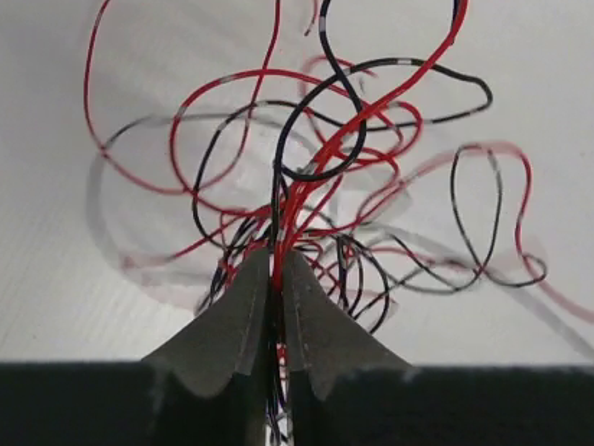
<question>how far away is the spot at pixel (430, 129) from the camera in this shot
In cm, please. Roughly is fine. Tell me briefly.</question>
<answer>It's roughly 27 cm from the lens.</answer>
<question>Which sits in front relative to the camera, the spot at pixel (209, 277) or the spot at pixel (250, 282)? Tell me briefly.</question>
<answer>It's the spot at pixel (250, 282).</answer>
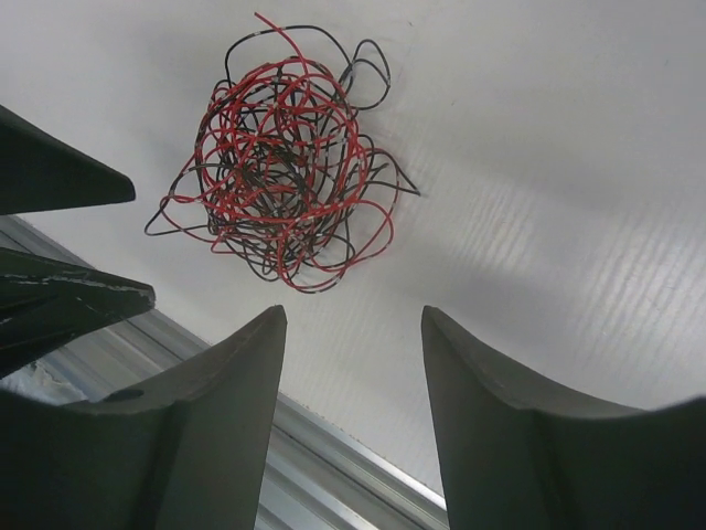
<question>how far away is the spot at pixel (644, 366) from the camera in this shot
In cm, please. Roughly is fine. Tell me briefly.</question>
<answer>It's roughly 20 cm from the lens.</answer>
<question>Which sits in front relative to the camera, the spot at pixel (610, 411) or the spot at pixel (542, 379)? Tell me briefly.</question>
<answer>It's the spot at pixel (610, 411).</answer>
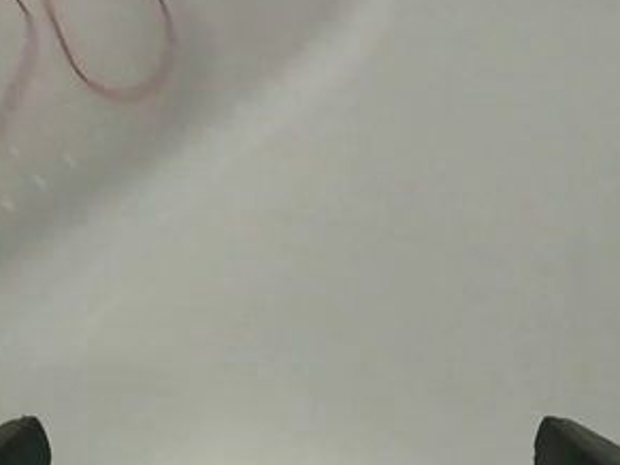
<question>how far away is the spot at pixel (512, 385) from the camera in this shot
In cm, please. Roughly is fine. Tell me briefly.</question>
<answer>It's roughly 45 cm from the lens.</answer>
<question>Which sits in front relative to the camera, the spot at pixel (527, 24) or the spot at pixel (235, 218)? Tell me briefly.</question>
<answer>It's the spot at pixel (235, 218).</answer>
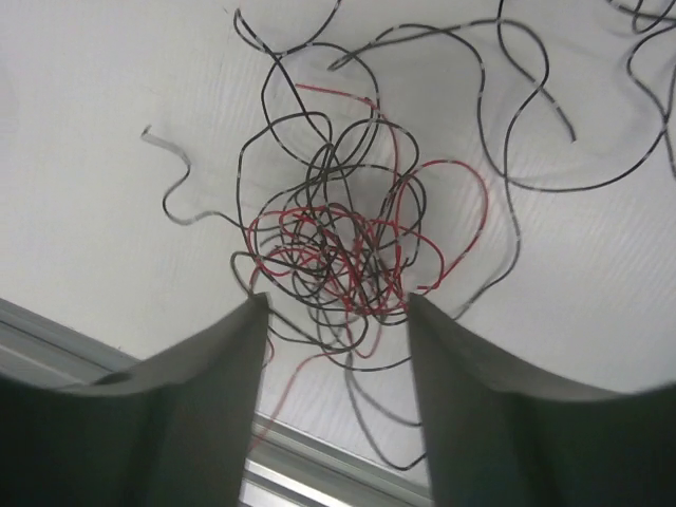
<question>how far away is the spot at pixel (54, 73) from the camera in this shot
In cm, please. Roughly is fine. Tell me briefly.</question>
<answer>It's roughly 24 cm from the lens.</answer>
